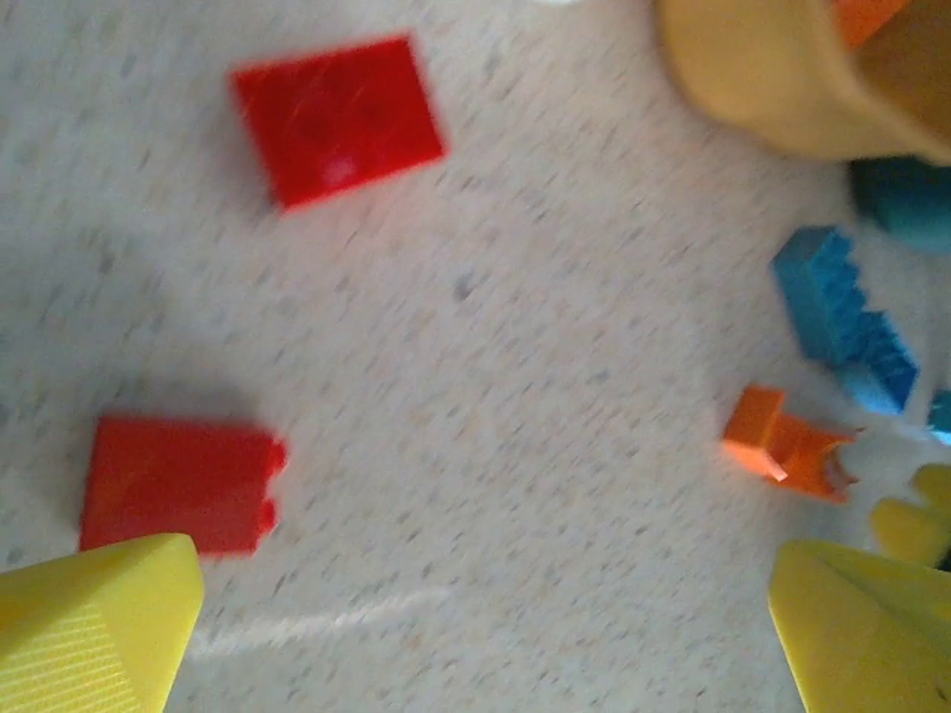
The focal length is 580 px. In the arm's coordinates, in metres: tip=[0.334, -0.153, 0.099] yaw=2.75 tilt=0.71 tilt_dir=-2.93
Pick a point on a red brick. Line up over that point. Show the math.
Red brick: at (179, 483)
Spot straight below the gripper: (308, 451)
Offset right in the image ≈ -0.035 m
Offset up in the image ≈ 0.001 m
Image right, in the arm's axes = (cos(yaw), sin(yaw)) = (cos(2.75), sin(2.75)) = (-0.924, 0.382)
Image up, in the arm's axes = (-sin(yaw), cos(yaw)) = (-0.382, -0.924)
Move = offset right × image right + offset up × image up = -0.035 × (-0.924, 0.382) + 0.001 × (-0.382, -0.924) = (0.032, -0.014) m
Target = tip + move = (0.334, -0.153) + (0.032, -0.014) = (0.366, -0.167) m
Length of the move = √(0.032² + (-0.014)²) = 0.035 m
Lined up before the move (within 0.02 m)? 0.035 ≥ 0.02, so no
